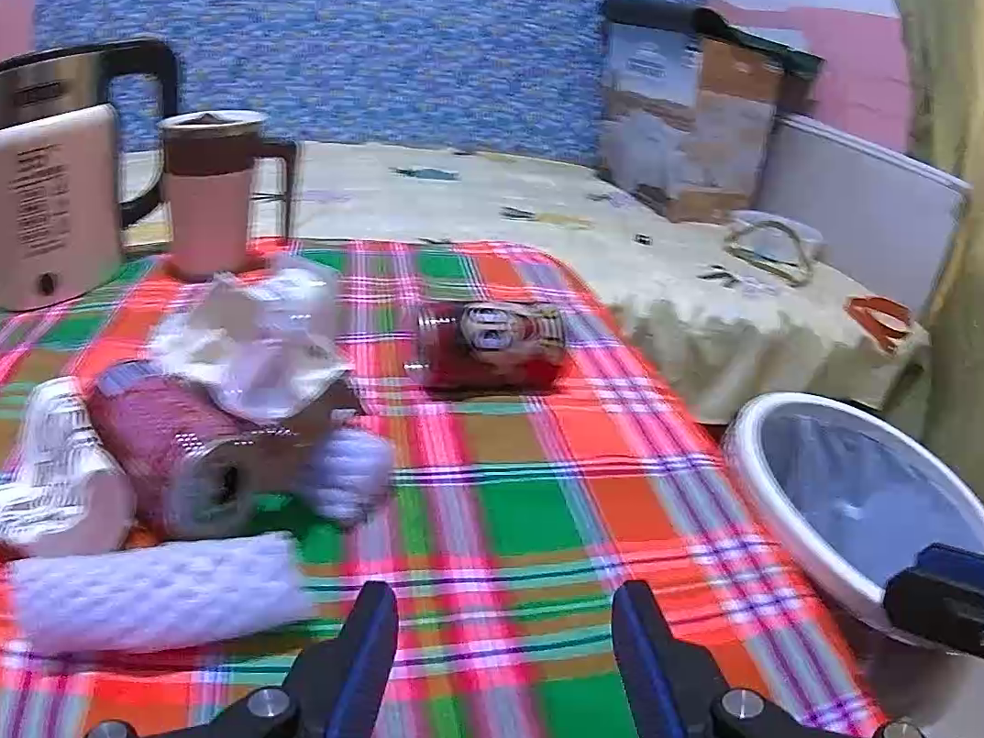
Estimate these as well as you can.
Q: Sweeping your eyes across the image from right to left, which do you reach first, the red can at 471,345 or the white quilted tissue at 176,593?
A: the red can
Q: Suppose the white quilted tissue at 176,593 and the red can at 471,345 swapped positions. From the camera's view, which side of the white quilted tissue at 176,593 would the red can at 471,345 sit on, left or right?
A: left
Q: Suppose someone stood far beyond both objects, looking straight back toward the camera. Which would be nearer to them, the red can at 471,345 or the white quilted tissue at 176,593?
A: the red can
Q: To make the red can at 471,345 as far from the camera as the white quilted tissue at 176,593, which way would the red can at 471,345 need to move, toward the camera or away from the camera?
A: toward the camera
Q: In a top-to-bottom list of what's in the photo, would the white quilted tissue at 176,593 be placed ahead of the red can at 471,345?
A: no
